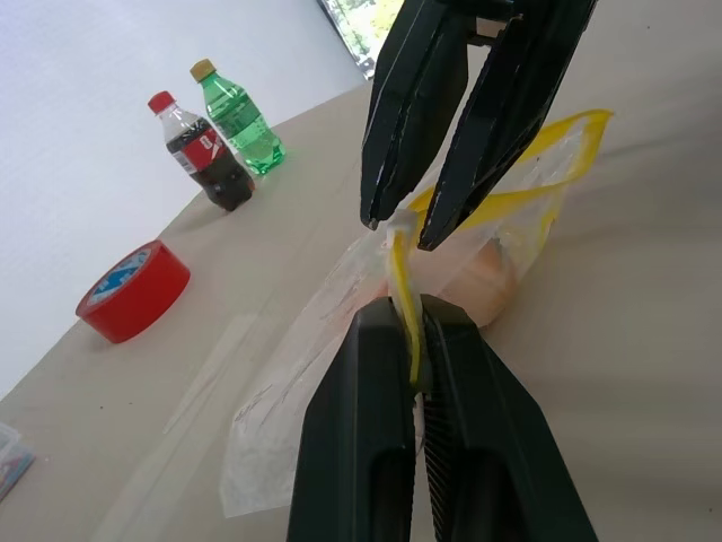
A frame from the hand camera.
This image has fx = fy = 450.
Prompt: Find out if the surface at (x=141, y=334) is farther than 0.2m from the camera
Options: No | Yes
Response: Yes

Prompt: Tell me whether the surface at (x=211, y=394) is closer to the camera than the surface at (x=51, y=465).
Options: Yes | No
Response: Yes

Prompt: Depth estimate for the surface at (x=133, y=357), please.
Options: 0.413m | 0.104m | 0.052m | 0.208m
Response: 0.413m

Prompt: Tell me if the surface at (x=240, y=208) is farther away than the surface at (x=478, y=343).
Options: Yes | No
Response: Yes

